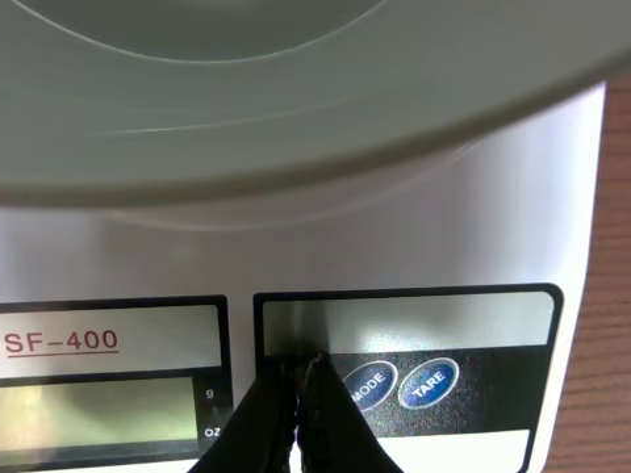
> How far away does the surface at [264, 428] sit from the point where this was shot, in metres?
0.064 metres
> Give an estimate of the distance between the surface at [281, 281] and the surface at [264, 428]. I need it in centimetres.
3.0 centimetres
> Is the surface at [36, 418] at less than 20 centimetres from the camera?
Yes
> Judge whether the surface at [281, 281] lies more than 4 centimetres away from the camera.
Yes
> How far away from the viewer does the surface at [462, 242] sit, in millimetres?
89 millimetres
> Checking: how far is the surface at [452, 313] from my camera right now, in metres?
0.093 metres
